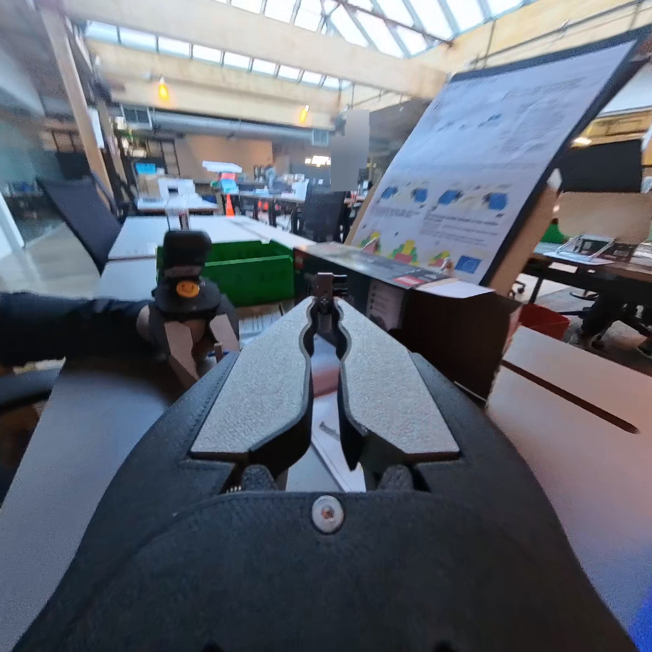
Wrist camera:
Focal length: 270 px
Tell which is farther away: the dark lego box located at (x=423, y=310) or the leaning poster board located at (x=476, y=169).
the leaning poster board
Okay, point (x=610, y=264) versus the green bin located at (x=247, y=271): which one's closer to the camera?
the green bin located at (x=247, y=271)
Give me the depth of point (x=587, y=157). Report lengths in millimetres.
roughly 1149 millimetres
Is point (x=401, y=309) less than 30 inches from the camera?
yes
